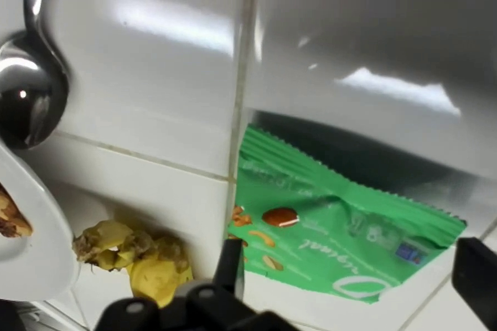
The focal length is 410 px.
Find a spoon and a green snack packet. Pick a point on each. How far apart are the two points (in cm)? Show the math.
Spoon: at (28, 88), depth ≈ 15.4 cm
Green snack packet: at (327, 221), depth ≈ 15.2 cm
Gap in the image plane ≈ 12.4 cm
Depth gap = 15.4 - 15.2 = 0.2 cm
Distance = √(gap in the image plane² + depth gap²) = √(12.4² + 0.2²) = 12.4 cm
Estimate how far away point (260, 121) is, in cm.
15.4
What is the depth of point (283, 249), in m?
0.168
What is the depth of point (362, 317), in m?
0.237
